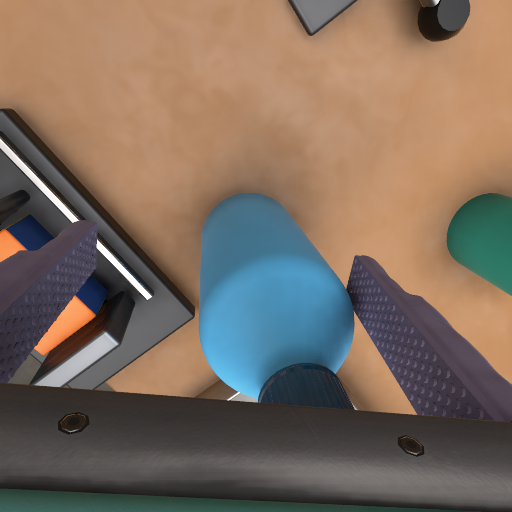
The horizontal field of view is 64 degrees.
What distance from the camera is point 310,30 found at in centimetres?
27.8

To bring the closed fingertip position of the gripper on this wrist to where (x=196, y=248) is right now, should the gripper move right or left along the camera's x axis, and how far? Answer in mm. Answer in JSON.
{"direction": "left", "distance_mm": 34}

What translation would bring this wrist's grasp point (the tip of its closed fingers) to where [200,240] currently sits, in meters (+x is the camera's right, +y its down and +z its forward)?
(-0.030, -0.015, 0.121)

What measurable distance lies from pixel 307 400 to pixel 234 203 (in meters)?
0.185

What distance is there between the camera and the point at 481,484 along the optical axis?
6.8 centimetres

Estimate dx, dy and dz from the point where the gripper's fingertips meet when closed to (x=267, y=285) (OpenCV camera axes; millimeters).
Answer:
(19, 10, -36)

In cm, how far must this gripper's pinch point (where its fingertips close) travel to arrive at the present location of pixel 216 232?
4.9

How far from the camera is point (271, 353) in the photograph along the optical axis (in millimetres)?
156

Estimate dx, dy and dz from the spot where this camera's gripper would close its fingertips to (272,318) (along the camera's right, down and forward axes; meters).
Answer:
(0.021, 0.023, -0.045)

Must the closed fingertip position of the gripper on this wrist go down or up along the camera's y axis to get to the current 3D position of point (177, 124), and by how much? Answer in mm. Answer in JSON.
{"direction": "up", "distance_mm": 98}

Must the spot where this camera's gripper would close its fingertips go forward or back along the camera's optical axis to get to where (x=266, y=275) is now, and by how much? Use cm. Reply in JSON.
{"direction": "back", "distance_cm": 3.3}

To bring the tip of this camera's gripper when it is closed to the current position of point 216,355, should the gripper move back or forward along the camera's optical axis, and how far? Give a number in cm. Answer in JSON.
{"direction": "back", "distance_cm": 2.8}

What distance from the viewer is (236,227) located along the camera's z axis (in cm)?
23.6

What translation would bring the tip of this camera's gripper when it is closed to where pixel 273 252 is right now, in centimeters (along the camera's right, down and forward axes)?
(2.2, -0.4, -2.1)

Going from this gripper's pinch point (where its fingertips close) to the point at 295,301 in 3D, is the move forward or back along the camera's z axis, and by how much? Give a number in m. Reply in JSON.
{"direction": "back", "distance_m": 0.040}

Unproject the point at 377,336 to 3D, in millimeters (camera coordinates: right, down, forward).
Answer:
(52, 34, 173)

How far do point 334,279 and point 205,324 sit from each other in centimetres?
6.2

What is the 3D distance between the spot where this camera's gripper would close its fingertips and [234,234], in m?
0.023

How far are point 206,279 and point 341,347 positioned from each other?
0.075m

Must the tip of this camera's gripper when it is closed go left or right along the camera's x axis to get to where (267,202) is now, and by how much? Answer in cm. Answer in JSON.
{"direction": "right", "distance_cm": 2.3}
